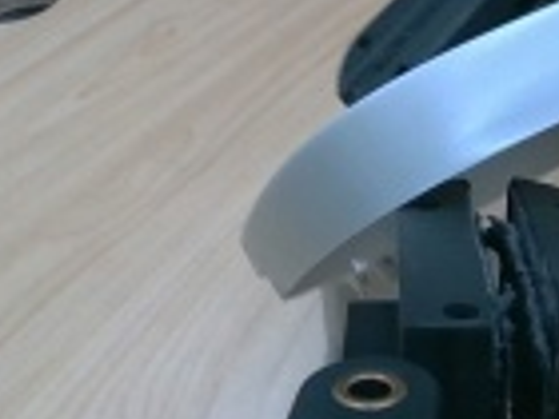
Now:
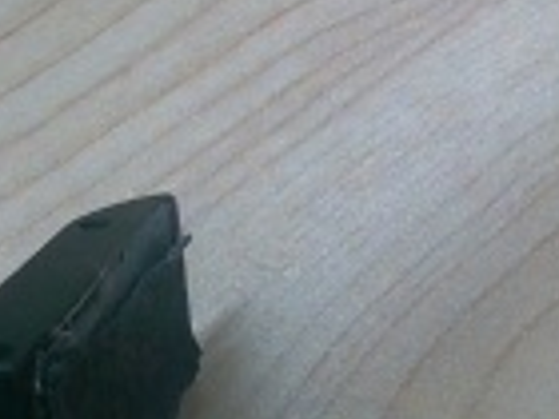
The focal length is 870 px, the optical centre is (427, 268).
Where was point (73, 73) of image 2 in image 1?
out of view
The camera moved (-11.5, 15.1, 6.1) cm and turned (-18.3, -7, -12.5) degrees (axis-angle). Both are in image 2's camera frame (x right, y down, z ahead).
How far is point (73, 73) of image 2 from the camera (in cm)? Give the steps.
Same point in image 1: out of view, so can't triangulate
Depth ≈ 12.4 cm
